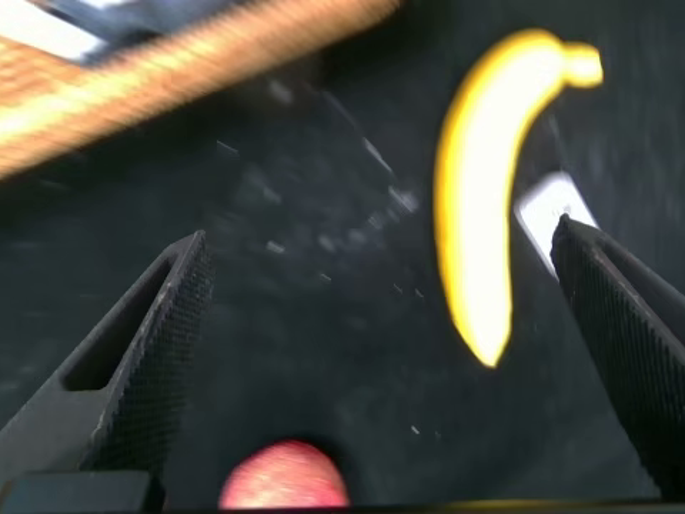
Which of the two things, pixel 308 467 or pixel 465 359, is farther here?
pixel 465 359

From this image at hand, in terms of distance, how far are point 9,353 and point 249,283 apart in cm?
11.9

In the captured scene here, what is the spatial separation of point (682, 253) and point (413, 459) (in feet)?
0.76

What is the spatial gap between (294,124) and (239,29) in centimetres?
7.6

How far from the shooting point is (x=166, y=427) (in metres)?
0.09

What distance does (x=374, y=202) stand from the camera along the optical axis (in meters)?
0.25

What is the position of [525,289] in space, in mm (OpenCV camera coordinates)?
(115, 20, 289)

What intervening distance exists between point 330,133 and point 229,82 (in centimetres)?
5.6

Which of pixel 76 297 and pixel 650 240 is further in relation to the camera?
pixel 650 240

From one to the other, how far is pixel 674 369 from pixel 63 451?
0.320 ft

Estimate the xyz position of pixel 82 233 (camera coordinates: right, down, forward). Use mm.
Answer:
(-125, -11, 221)

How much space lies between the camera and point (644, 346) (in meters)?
0.09

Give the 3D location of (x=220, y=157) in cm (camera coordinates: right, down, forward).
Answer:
(-6.1, -5.0, 23.0)

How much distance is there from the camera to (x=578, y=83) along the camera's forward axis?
0.888 ft

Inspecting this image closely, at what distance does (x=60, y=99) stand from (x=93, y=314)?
0.12m

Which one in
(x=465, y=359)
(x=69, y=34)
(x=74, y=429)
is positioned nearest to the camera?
(x=74, y=429)

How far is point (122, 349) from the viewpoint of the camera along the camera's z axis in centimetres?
8.6

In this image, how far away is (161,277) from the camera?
0.10m

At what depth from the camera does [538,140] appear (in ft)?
0.89

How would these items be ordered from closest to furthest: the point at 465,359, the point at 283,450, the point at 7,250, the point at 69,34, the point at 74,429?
the point at 74,429
the point at 69,34
the point at 7,250
the point at 283,450
the point at 465,359

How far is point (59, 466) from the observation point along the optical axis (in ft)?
0.21

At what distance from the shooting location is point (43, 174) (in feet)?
0.70

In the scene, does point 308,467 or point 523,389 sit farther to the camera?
point 523,389
